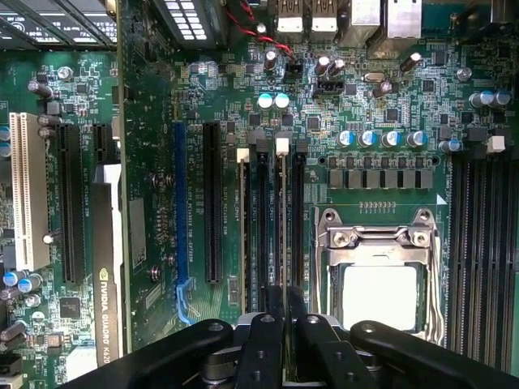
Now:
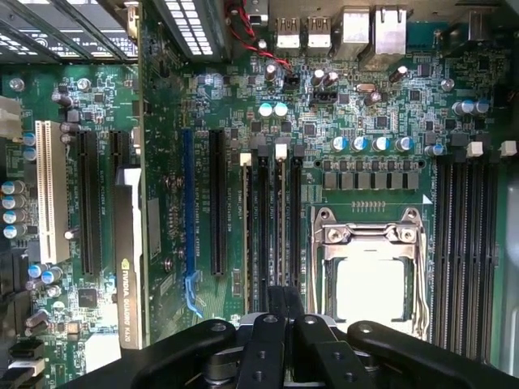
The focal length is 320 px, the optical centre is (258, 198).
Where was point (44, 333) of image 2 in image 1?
[22, 346]
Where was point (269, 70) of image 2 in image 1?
[269, 57]
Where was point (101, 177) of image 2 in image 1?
[85, 175]
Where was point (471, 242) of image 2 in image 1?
[490, 246]
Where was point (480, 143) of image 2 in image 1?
[502, 138]
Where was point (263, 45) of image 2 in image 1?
[263, 30]
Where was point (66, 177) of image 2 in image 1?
[46, 175]
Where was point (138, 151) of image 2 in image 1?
[118, 145]
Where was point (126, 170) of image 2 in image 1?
[105, 166]
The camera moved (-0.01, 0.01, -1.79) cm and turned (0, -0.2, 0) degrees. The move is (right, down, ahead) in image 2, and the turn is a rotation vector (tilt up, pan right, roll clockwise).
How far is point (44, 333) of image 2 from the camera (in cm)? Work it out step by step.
Match in image 1: (22, 346)
Lens distortion: small
Without the rotation = (22, 346) rotated by (0, 0.2, 0) degrees = (24, 346)
Disparity in x = 24 - 44 = -20 px
Pixels from centre = 24 - 258 = -234 px
Depth = (focal length * move right - pixels from centre * move ahead) / disparity = (320 * (-0.01) - (-234) * (-1.79)) / (-20) = (-3.2 - 418.86) / (-20) = -422.06 / (-20) = 21.1 cm
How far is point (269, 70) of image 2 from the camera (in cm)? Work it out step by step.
Match in image 1: (269, 57)
Lens distortion: small
Without the rotation = (269, 57) rotated by (0, 0.2, 0) degrees = (270, 57)
Disparity in y = 57 - 70 = -13 px
Pixels from centre = 57 - 198 = -141 px
Depth = (focal length * move down - pixels from centre * move ahead) / disparity = (320 * 0.01 - (-141) * (-1.79)) / (-13) = (3.2 - 252.39) / (-13) = -249.19 / (-13) = 19.2 cm
